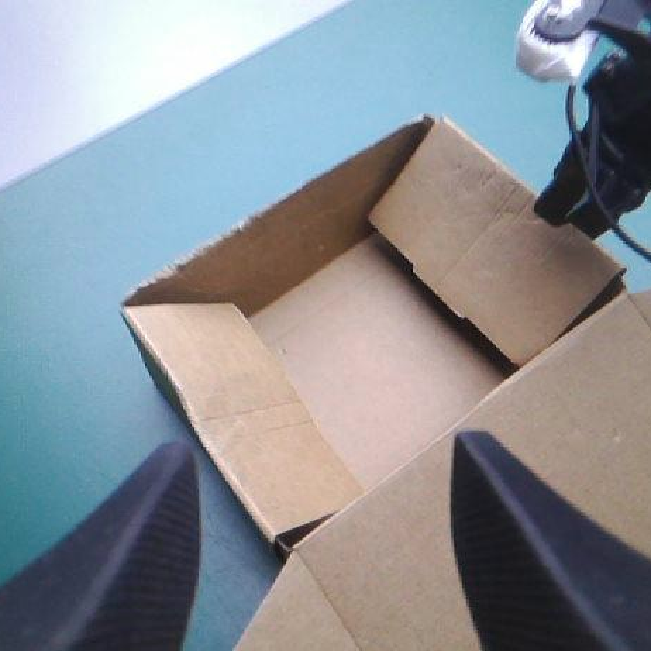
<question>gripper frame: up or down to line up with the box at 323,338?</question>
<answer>down</answer>
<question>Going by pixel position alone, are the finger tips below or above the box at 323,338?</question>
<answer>below</answer>
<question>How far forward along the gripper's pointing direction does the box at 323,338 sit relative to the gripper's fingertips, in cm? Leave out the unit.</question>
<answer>40.4</answer>
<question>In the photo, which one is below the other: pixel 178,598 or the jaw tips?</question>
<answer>pixel 178,598</answer>
